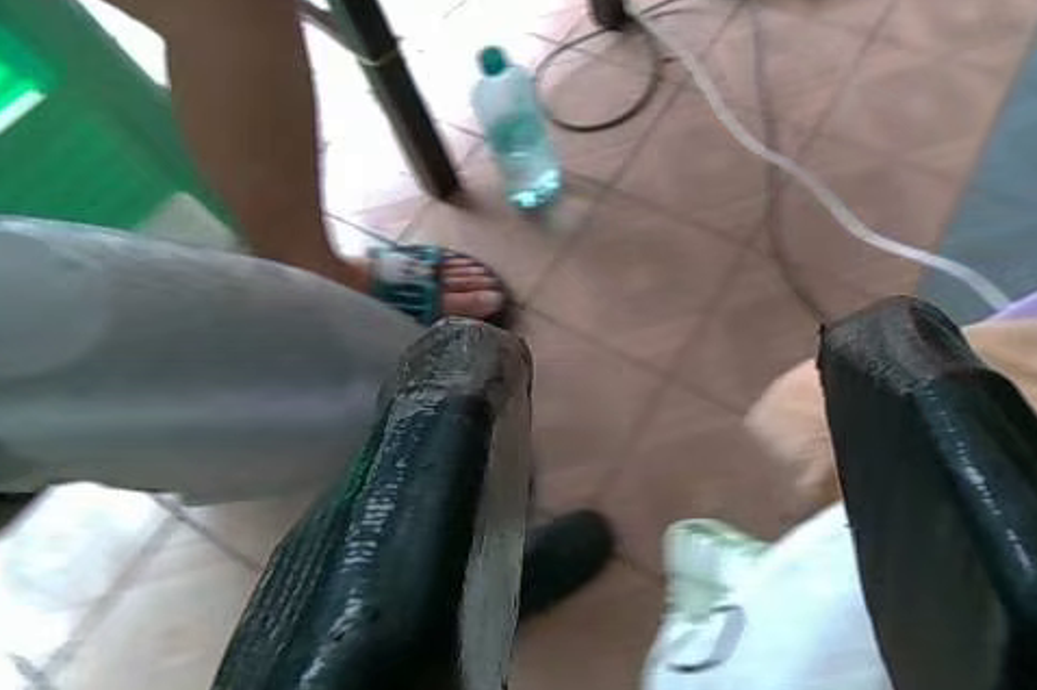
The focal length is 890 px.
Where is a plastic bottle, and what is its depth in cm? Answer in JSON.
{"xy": [508, 109], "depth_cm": 93.8}
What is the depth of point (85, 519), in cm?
91.5
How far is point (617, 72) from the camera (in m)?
1.117
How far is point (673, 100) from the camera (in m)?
1.077
